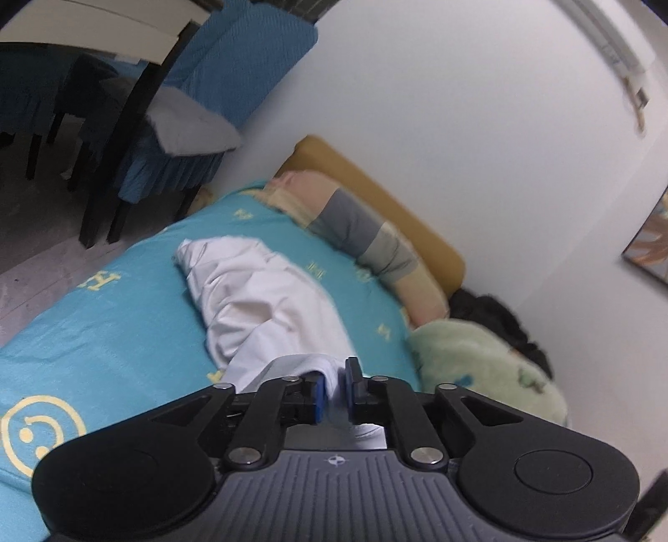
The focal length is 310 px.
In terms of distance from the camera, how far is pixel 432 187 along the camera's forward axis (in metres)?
1.152

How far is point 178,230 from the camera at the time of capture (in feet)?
1.585

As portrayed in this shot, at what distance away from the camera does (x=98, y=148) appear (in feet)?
2.284

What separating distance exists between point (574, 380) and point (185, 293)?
114.3cm

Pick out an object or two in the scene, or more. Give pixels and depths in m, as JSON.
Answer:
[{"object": "bed", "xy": [105, 334], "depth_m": 0.264}]

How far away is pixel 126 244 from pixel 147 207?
0.252m

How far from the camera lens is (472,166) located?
3.578 feet

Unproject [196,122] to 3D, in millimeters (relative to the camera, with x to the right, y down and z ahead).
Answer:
(-429, -504, 781)

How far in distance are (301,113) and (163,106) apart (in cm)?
60.7

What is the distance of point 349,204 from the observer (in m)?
0.859

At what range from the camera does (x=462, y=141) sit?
106.5 centimetres

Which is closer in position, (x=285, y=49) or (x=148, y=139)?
(x=148, y=139)

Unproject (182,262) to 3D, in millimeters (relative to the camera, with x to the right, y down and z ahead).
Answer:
(-224, -37, 410)

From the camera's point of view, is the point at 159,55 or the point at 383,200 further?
the point at 383,200

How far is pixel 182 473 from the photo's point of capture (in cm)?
4.9

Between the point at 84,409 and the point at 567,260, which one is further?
the point at 567,260

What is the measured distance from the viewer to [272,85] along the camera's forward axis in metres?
0.949

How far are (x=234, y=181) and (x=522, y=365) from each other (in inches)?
50.45
